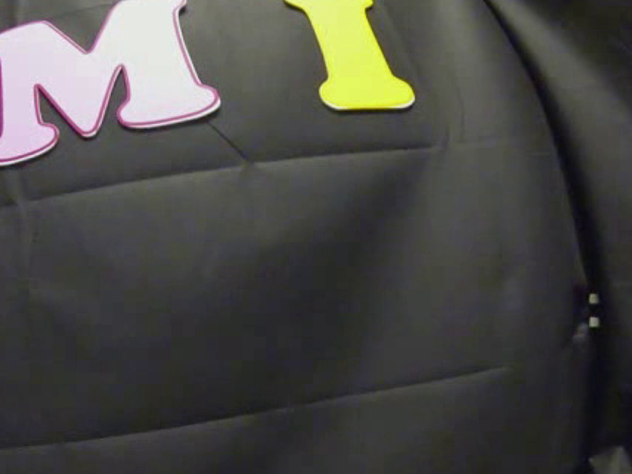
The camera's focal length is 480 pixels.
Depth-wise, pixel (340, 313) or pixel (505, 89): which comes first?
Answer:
Pixel (340, 313) is closer to the camera.
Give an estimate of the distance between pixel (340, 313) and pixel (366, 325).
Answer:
I'd say 4.5cm.
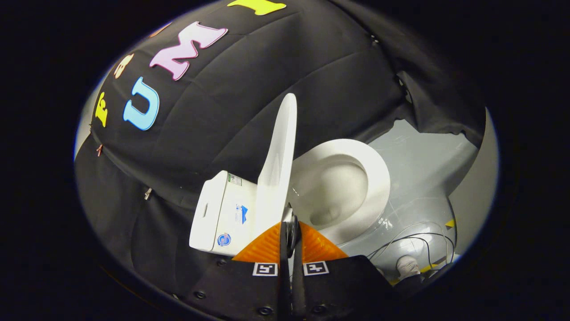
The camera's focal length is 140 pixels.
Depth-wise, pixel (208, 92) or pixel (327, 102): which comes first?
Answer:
Pixel (208, 92) is closer to the camera.
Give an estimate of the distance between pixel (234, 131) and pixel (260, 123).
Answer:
I'd say 14.3cm.
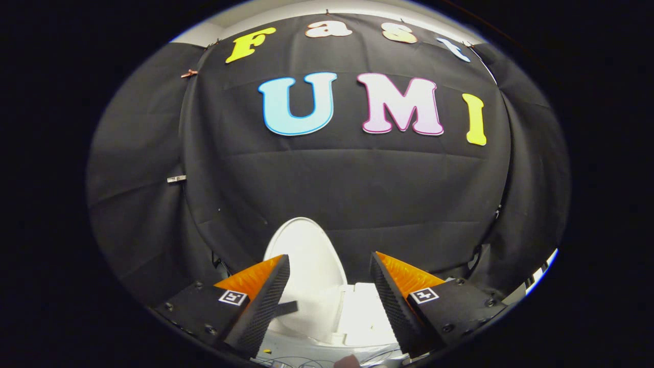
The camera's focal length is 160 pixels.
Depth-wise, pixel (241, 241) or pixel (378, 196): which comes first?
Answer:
Pixel (378, 196) is closer to the camera.
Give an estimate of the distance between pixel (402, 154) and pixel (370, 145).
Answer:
I'd say 13.5cm.
